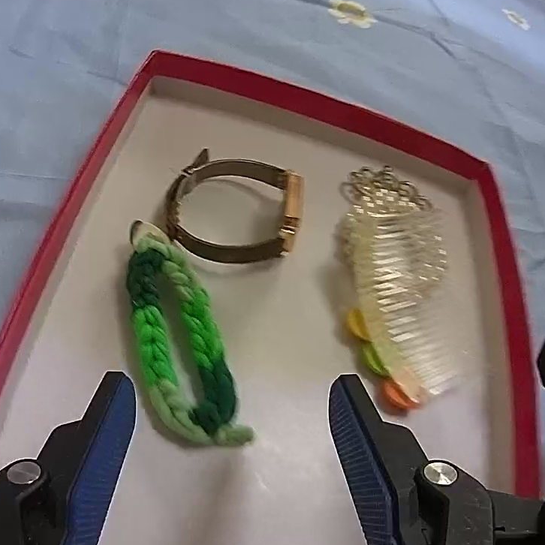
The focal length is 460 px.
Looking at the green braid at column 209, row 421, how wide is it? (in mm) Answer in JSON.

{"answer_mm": 31}

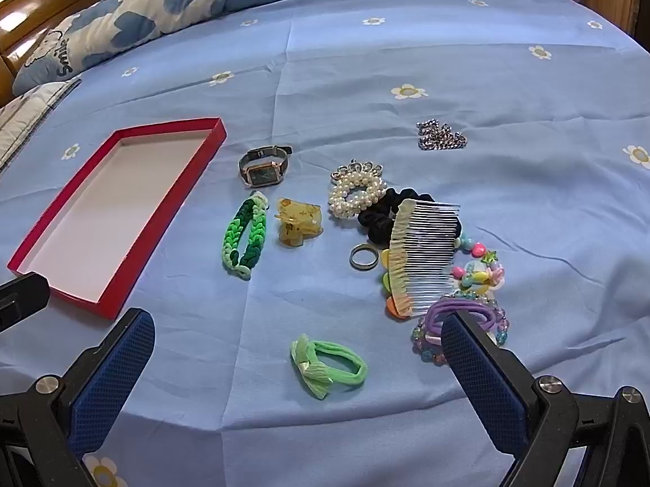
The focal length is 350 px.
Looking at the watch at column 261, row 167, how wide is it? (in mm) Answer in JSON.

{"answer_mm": 53}

